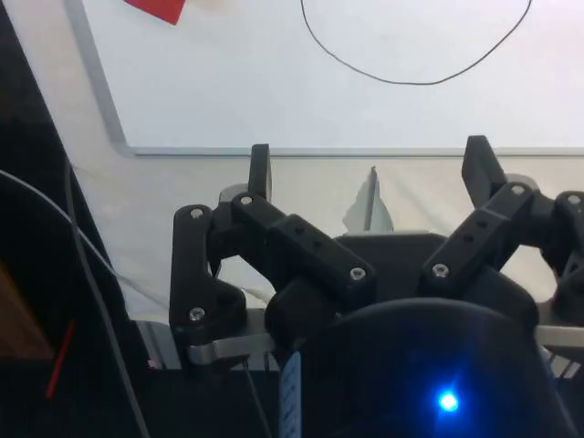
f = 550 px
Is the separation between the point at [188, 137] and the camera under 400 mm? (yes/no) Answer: no
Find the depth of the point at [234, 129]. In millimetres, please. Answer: Its depth is about 638 mm.
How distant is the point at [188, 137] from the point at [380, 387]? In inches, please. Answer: I'd say 22.7 in.
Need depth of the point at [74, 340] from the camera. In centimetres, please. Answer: About 116.9 cm from the camera.
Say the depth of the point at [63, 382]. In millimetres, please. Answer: Somewhere near 1132 mm.
